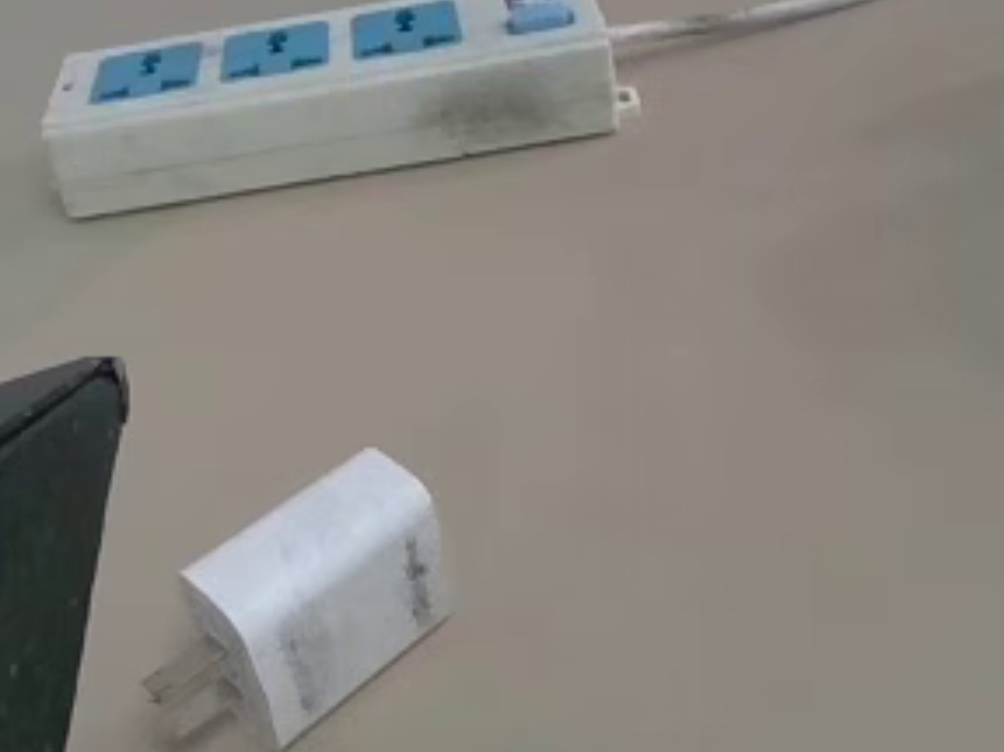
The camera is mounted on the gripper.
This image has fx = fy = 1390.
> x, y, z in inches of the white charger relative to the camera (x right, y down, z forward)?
(-0.8, 1.9, 9.5)
